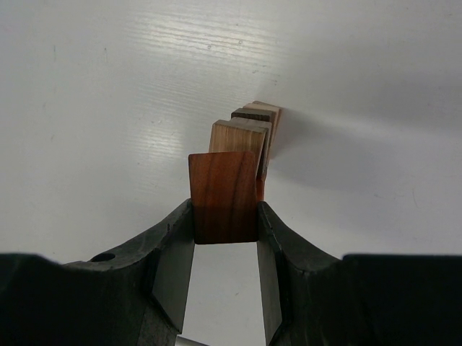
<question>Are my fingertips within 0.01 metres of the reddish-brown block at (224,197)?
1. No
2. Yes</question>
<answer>1.</answer>
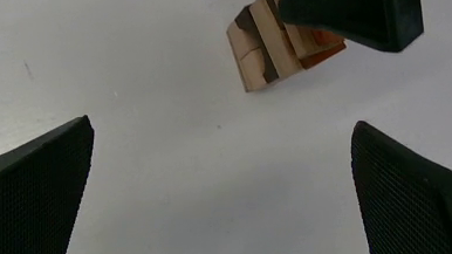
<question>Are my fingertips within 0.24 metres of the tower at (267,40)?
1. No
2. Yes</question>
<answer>2.</answer>
